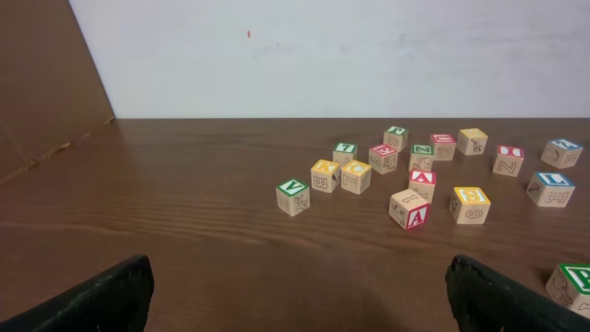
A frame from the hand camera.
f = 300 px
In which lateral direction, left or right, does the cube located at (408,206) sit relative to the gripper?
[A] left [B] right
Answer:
[B]
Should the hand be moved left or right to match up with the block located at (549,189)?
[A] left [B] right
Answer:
[B]
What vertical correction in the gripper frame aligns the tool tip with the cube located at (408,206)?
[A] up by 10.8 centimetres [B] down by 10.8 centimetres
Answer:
[B]
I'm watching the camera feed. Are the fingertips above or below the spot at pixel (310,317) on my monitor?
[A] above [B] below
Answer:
[A]
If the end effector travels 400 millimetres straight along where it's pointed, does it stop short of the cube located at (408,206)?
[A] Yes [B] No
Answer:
[B]
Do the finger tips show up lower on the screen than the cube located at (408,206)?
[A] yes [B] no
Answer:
[A]
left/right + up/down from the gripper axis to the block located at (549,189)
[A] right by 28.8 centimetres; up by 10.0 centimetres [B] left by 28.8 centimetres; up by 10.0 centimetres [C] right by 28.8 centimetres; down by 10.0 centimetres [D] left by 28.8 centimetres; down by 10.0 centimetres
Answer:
[C]
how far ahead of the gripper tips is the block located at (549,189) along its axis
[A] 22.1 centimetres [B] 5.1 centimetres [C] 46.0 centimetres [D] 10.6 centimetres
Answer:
[A]
